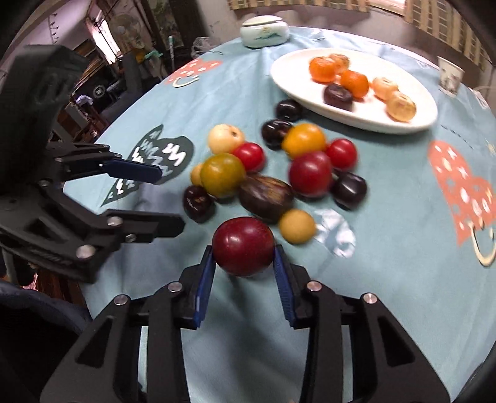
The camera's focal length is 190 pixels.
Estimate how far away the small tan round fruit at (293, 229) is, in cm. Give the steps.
True size ≈ 2.6 cm
Opposite edges: (284, 239), (309, 214)
Apparent size = √((309 - 284)² + (239 - 214)²) = 35 px
Distance from the camera = focal length · true size / apparent size = 190 · 2.6 / 35 = 14.1 cm
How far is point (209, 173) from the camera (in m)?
0.149
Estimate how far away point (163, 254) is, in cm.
16.4
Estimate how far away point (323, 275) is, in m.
0.127
